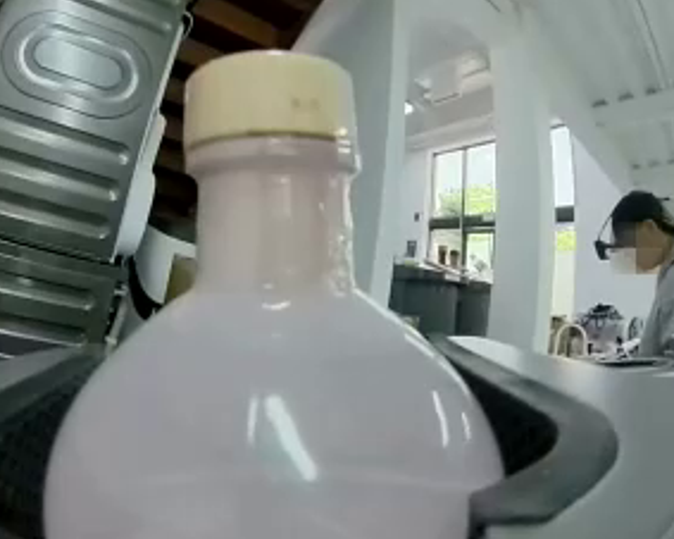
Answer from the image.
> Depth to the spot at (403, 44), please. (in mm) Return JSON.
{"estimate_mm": 1310}
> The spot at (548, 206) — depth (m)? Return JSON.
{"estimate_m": 1.686}
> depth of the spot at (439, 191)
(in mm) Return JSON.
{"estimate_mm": 5079}
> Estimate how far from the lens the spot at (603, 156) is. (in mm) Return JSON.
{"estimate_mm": 3090}
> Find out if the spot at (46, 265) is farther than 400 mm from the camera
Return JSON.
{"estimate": true}
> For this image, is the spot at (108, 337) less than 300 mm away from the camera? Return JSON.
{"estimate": false}
